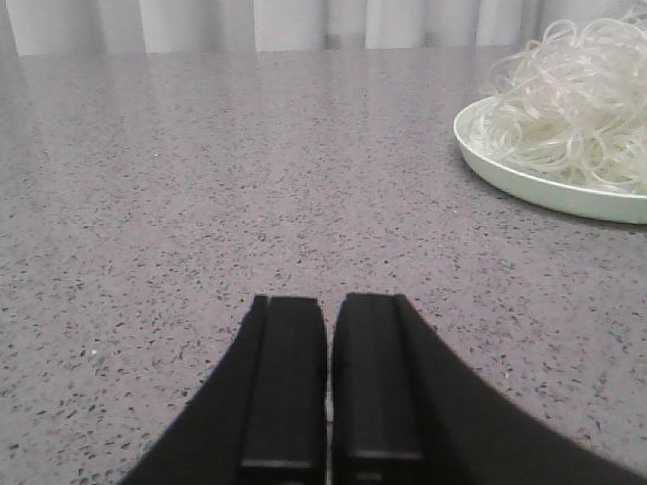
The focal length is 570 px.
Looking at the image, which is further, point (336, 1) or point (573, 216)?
point (336, 1)

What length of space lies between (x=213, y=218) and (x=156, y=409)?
0.133m

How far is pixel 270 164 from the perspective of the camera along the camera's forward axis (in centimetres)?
37.4

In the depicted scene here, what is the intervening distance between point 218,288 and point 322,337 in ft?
0.525

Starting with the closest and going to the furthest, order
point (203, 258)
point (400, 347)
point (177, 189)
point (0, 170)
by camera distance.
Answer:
point (400, 347), point (203, 258), point (177, 189), point (0, 170)

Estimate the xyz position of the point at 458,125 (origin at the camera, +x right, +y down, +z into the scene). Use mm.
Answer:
(89, -77, 373)

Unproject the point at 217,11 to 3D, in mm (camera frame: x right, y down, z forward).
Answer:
(-128, -280, 683)

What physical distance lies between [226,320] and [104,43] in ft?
1.995

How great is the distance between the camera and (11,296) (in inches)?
10.10

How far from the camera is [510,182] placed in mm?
309

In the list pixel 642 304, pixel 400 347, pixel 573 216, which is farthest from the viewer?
pixel 573 216

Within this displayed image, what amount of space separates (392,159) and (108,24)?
505mm

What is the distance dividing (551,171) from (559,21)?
1.417ft

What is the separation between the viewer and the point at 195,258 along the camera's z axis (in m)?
0.278

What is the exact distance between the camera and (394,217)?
1.006 feet

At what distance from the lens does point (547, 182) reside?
0.290m

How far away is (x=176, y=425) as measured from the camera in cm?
7.6

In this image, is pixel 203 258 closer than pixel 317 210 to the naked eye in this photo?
Yes

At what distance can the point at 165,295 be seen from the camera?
0.828 ft

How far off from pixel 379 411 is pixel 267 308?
3.4 centimetres

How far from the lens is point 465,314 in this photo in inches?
9.24

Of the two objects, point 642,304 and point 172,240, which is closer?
point 642,304

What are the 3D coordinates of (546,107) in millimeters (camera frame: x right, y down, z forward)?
(120, -72, 304)
